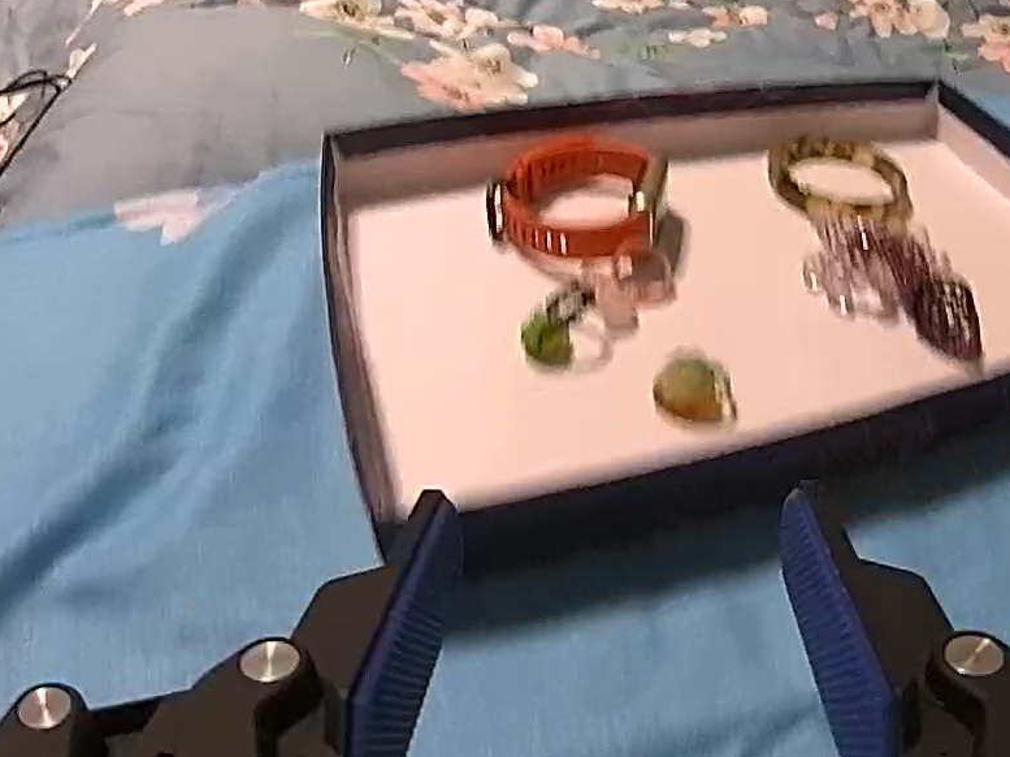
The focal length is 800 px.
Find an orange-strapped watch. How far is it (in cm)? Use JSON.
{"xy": [563, 164], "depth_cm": 31.7}
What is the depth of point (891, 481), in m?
0.214
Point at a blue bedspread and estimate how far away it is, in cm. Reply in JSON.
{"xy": [43, 451], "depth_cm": 18.9}
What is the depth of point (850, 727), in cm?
7.7
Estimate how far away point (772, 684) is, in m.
0.165
